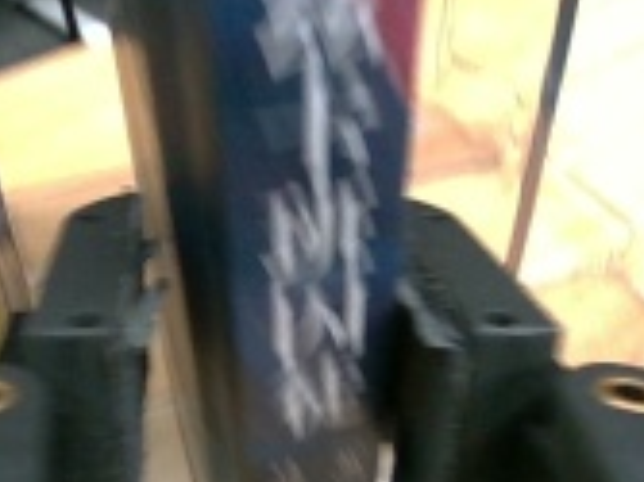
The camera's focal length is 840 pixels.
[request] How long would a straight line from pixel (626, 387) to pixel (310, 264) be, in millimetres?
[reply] Approximately 31 millimetres.
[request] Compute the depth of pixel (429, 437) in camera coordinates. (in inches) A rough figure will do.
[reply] Approximately 3 inches.
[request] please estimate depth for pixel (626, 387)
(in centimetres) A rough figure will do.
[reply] Approximately 8 centimetres.
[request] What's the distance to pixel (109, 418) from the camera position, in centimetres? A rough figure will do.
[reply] Approximately 8 centimetres.
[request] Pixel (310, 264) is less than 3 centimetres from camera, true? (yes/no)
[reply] No.
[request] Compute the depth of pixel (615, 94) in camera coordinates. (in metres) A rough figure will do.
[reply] Approximately 0.32 metres.
